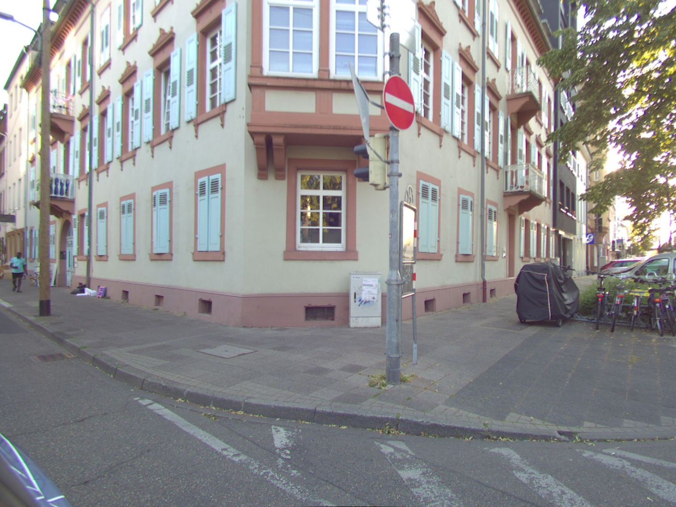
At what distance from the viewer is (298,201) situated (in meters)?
8.52

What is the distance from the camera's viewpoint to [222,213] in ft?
29.3

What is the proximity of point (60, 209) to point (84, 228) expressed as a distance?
4.79ft

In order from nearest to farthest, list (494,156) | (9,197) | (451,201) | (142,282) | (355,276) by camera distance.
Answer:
1. (355,276)
2. (451,201)
3. (142,282)
4. (494,156)
5. (9,197)

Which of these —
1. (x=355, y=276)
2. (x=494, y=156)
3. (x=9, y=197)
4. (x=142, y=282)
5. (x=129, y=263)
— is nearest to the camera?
(x=355, y=276)

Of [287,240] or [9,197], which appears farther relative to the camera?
[9,197]

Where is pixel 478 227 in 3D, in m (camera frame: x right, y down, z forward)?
(4.25, -0.75, 12.58)

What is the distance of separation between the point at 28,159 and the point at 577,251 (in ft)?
124

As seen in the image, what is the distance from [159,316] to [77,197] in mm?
10316

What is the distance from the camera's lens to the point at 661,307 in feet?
25.0

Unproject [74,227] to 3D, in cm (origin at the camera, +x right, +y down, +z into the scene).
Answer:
(-1081, -105, 1780)

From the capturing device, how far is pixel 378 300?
313 inches

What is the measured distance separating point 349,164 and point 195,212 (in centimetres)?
388

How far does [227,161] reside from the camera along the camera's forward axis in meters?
8.83

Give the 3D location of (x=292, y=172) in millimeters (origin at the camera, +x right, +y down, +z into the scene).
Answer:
(-889, -1554, 8346)

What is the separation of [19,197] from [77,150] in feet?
50.8

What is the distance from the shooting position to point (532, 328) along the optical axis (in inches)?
315

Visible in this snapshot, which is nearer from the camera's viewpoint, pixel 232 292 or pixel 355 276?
pixel 355 276

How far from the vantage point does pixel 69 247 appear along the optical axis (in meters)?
19.8

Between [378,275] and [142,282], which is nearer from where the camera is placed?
[378,275]

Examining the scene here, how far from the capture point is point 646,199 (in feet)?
83.0

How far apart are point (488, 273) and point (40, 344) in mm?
11690

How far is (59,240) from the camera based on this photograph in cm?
2001
